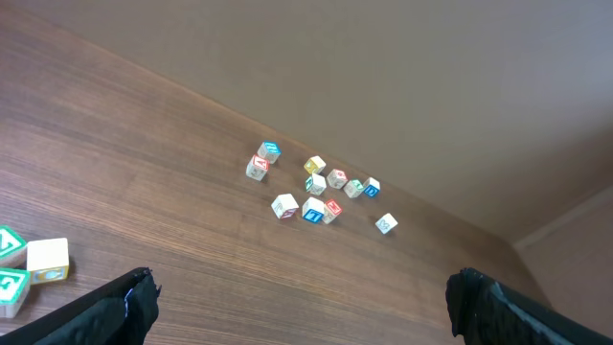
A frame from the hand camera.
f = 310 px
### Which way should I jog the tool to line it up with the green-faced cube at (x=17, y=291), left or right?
left

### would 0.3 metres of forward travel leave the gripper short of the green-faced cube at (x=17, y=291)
Nope

